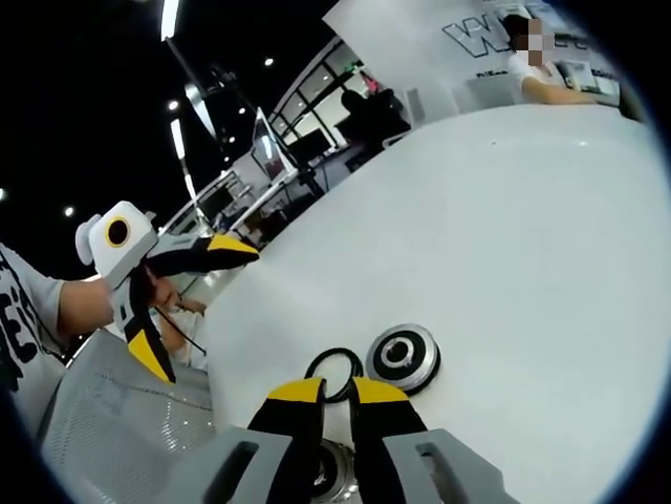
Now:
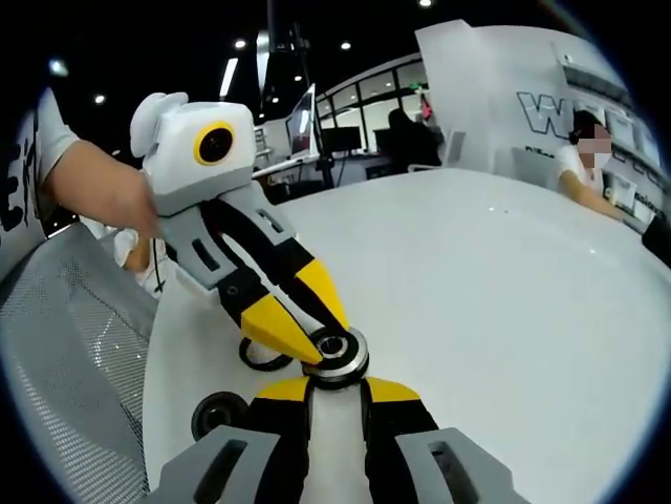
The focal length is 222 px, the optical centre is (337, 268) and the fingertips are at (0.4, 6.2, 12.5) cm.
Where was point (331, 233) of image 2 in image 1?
[334, 242]
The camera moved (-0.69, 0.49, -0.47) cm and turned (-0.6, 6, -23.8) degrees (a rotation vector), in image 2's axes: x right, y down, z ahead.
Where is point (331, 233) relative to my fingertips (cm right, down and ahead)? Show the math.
Match in image 1: (334, 242)
Lens distortion: small
Without the rotation = (334, 242) rotated by (0.6, -6, 23.8) degrees = (323, 236)
Parallax in x = 323 − 331 = -8 px, too small to triangulate
Depth by eye ≈ 34.3 cm
Right of the camera = (x − centre x) × depth ÷ focal length = (331 − 337) × 34.3 ÷ 222 = -0.9 cm
Down from the camera = (y − centre y) × depth ÷ focal length = (233 − 268) × 34.3 ÷ 222 = -5.4 cm
From the fingertips = (right, down, depth) − fingertips = (-0.9, -5.4, 34.3) − (0.4, 6.2, 12.5) = (-1.3, -11.6, 21.8) cm
If I closed now, would that point be between the fingertips? no
